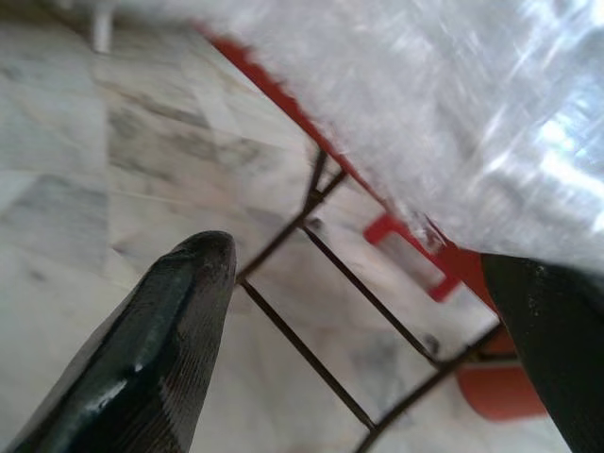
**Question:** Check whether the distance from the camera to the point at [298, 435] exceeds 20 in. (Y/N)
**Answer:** Y.

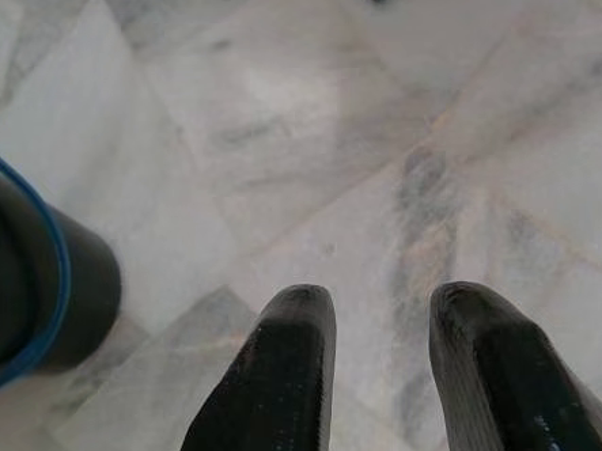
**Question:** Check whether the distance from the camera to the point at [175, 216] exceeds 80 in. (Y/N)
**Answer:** N.

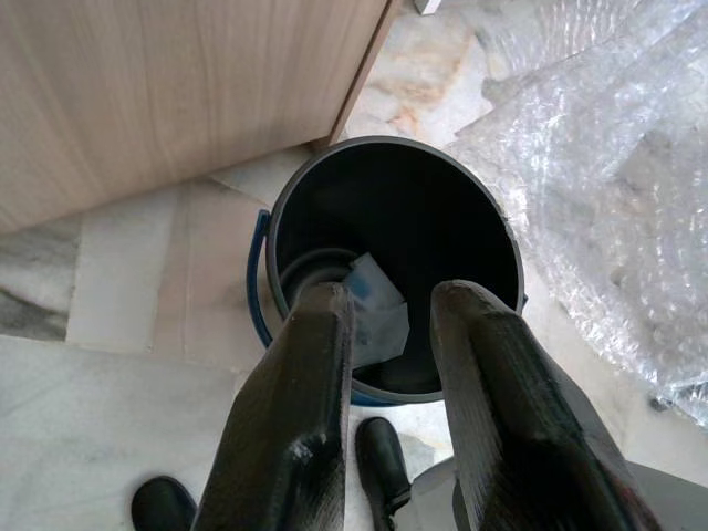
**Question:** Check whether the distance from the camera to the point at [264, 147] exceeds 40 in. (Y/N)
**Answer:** N.

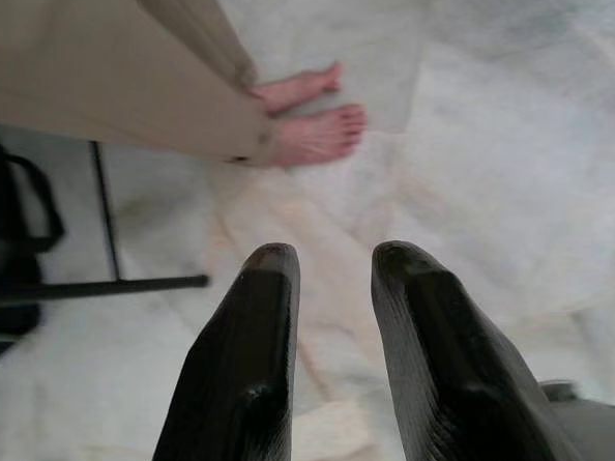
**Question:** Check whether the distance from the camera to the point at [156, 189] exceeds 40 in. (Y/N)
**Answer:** N.

